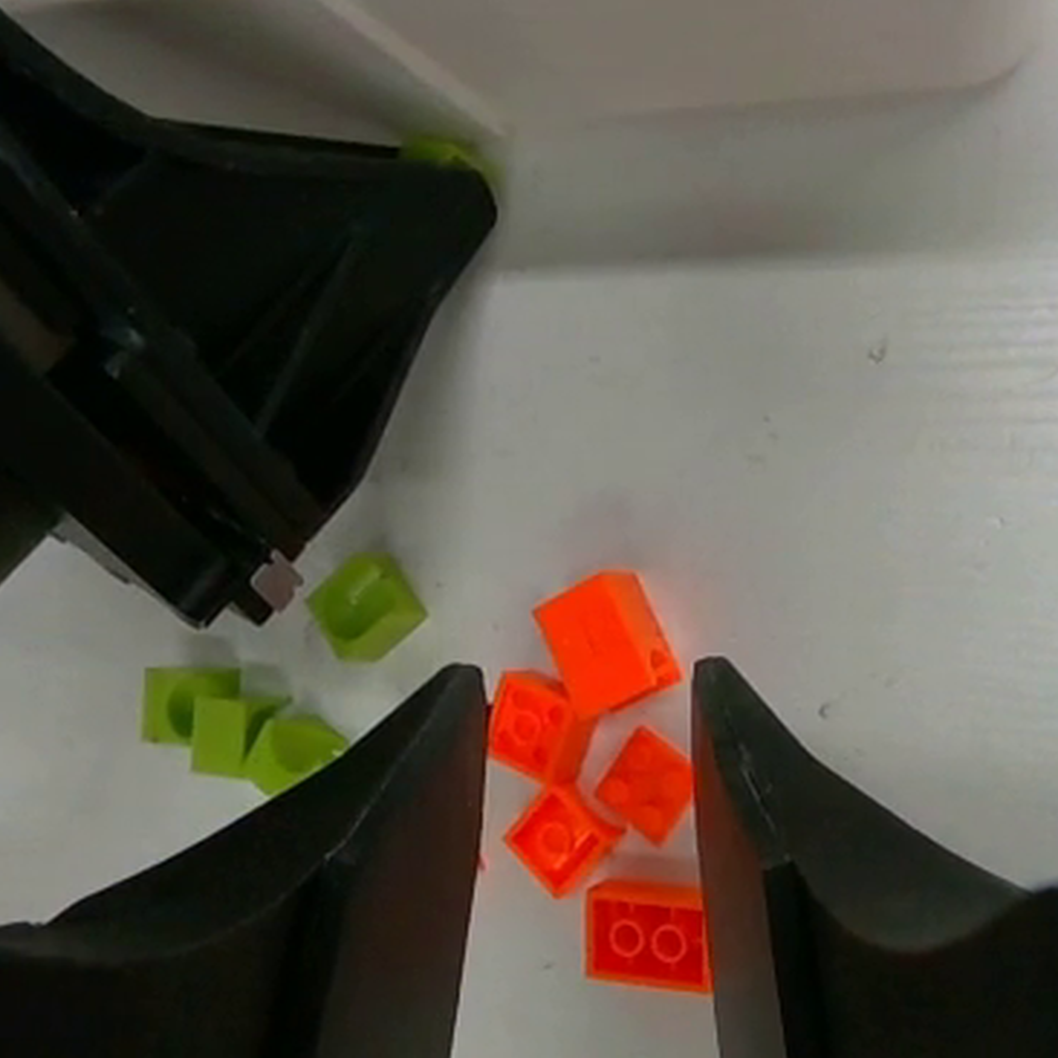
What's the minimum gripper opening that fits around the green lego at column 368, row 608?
1.9 centimeters
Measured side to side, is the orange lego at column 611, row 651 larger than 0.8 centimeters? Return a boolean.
true
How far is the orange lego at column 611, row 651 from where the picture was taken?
20.0 centimeters
